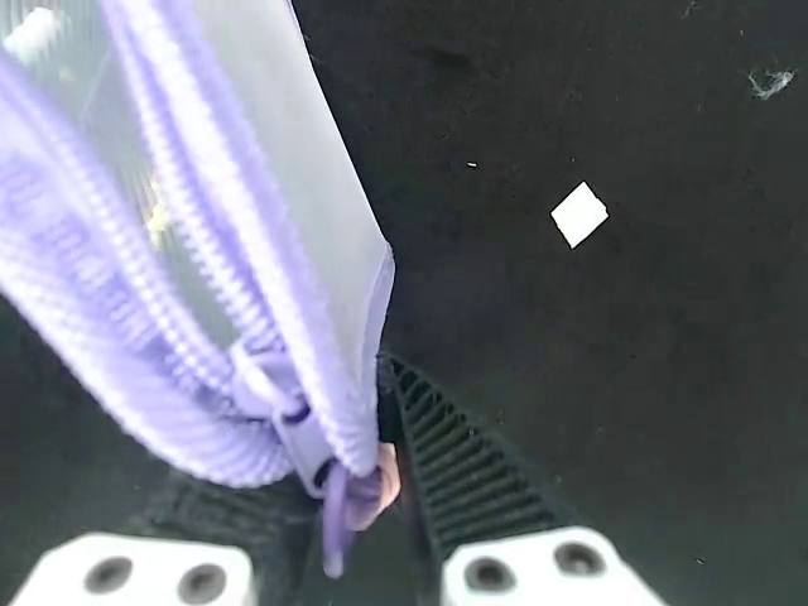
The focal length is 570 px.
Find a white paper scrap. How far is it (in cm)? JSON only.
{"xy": [580, 212], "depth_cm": 27.9}
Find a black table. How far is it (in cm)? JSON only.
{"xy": [606, 102], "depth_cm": 27.2}
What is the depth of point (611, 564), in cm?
6.9
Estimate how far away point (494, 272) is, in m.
0.279
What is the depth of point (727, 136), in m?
0.279
